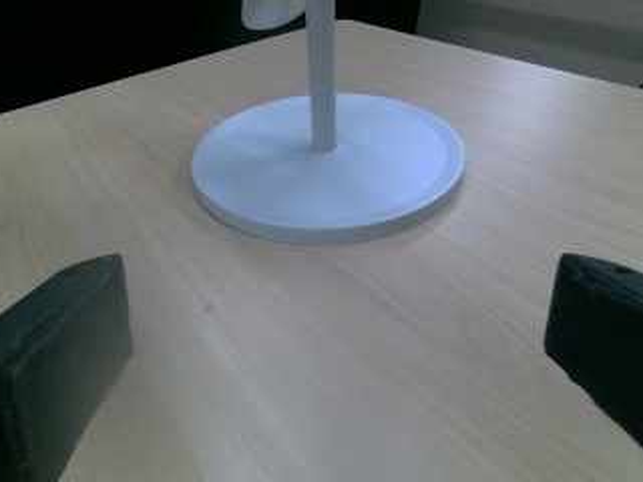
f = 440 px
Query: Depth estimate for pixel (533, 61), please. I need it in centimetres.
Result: Pixel (533, 61) sits about 137.9cm away.
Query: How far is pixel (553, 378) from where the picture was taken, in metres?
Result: It's about 0.196m away.
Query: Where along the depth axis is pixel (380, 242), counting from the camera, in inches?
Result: Pixel (380, 242) sits about 10.6in away.
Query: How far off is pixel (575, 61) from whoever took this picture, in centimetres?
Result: Maybe 130.0cm.
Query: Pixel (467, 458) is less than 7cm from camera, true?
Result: no
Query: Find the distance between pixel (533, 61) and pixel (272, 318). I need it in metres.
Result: Straight line: 1.464m.
